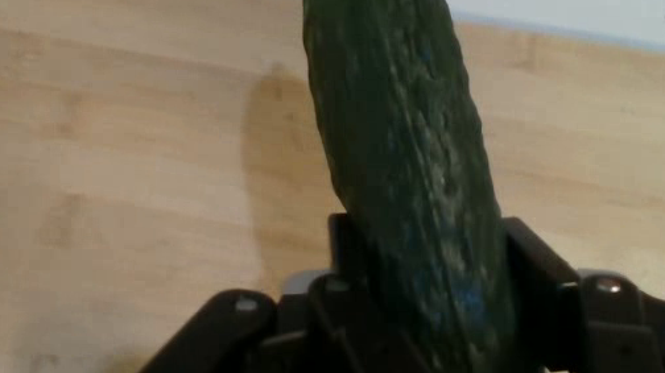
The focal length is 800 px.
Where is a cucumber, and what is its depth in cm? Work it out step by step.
Position in the image: (389, 83)
Opposite edges: (328, 162), (481, 123)
Apparent size = sqrt((481 - 328)**2 + (162 - 123)**2) = 158 px
Real size ~ 3.2 cm
Depth = focal length * real size / apparent size = 800 * 3.2 / 158 = 16.2 cm
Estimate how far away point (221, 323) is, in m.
0.13
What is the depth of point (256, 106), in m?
0.37
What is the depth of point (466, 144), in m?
0.16
